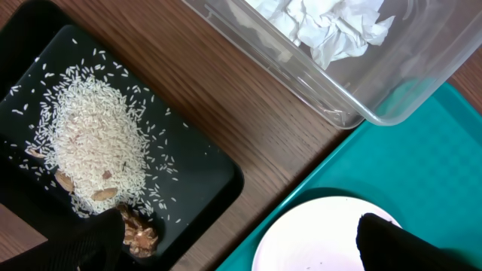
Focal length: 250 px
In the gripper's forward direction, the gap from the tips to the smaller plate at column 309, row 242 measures 13 cm.
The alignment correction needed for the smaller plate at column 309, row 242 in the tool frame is 8 cm to the right and 17 cm down.
